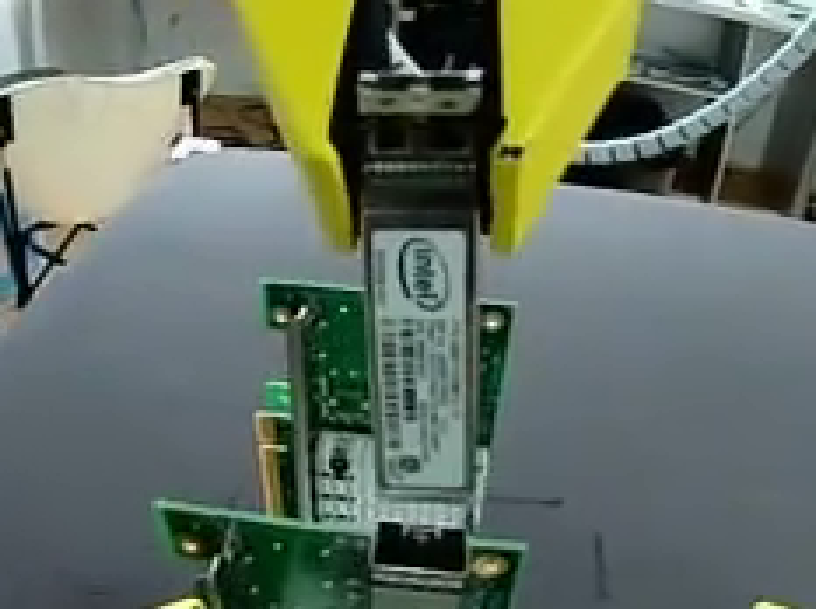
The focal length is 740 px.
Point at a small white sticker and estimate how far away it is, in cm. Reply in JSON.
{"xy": [422, 267], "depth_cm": 10.9}
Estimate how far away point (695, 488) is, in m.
0.351
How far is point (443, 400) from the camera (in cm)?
11.6
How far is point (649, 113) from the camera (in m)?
2.542
